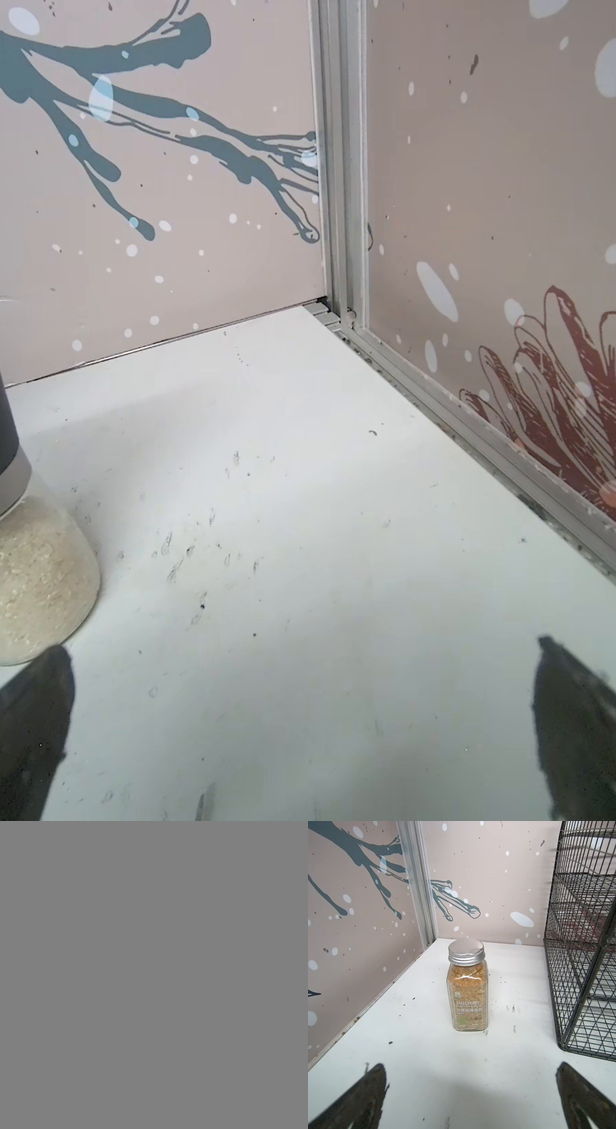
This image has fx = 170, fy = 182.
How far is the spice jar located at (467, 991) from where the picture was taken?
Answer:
207 millimeters
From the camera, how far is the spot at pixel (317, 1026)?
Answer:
292 millimeters
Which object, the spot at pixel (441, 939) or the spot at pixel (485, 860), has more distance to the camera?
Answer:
the spot at pixel (441, 939)
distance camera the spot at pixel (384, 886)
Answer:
383 millimeters
